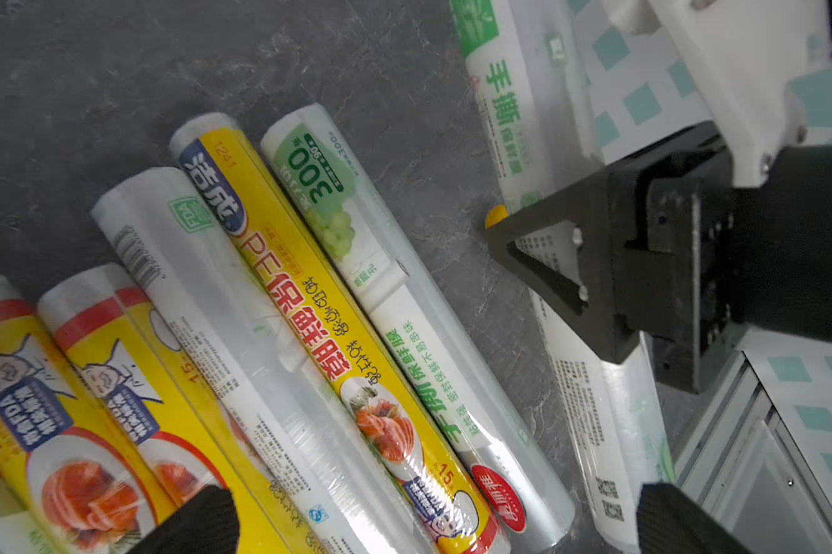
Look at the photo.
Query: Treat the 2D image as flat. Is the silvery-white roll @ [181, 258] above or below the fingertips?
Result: above
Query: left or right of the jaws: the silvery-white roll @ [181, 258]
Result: left
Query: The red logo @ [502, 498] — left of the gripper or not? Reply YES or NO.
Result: NO
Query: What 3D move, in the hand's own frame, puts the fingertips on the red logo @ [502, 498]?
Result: 4.6 centimeters to the right / 15.0 centimeters down / 11.5 centimeters forward
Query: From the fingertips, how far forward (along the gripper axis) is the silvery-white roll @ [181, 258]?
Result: roughly 12.6 centimeters
